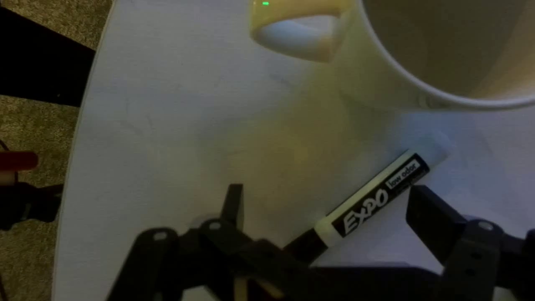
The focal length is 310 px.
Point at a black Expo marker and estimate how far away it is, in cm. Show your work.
Position in the image: (406, 170)
Edges: (361, 188), (379, 210)
Size in pixels = √((379 − 361)² + (210 − 188)²) = 28 px
Actual size ≈ 1.7 cm
Distance = focal length × actual size / size in pixels = 310 × 1.7 / 28 = 18.8 cm
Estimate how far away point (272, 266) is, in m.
0.09
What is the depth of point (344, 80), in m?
0.18
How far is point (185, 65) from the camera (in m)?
0.20
